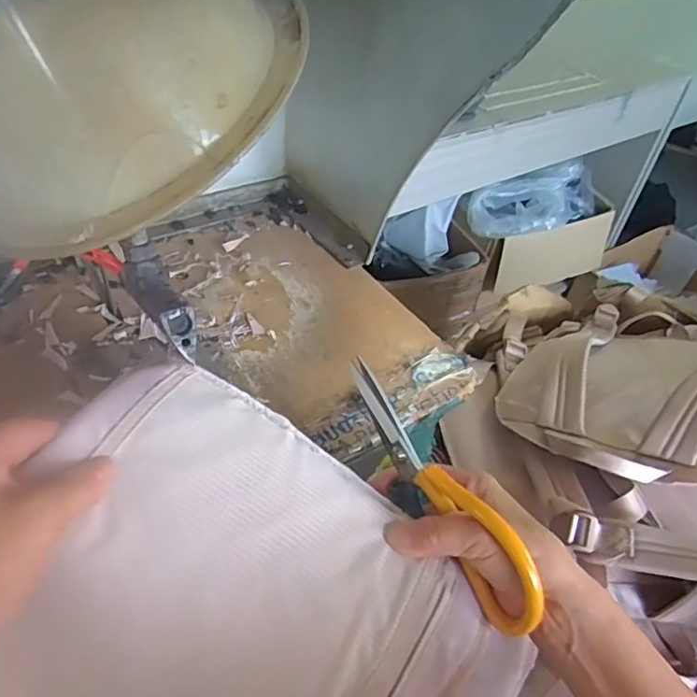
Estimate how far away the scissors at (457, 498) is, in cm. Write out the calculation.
Edge pixels: (353, 375), (543, 614)
Physical size across the view: about 19.1 cm
Apparent size = sqrt((543 - 353)^2 + (614 - 375)^2) = 305 px
Focal length: about 580 px
Distance = focal length * physical size / apparent size = 580 * 19.1 / 305 = 36.3 cm
